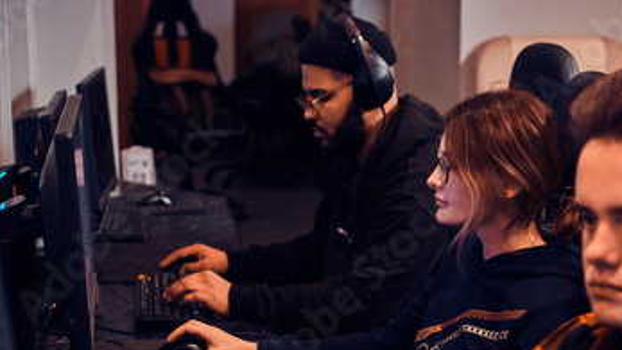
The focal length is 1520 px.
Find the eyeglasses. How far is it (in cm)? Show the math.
Location: (319, 97)
Endpoints: (300, 106), (352, 81)
Apparent span = sqrt((352 - 300)^2 + (106 - 81)^2) = 58 px
Actual span: about 11.1 cm
Distance from the camera = focal length * actual span / apparent span = 1520 * 11.1 / 58 = 290.9 cm
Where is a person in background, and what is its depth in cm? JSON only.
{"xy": [459, 297], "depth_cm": 220.2}
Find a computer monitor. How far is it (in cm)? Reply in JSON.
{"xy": [69, 236], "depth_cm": 210.7}
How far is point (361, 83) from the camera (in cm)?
277.9
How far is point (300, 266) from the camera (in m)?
3.115
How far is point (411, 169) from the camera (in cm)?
275.4
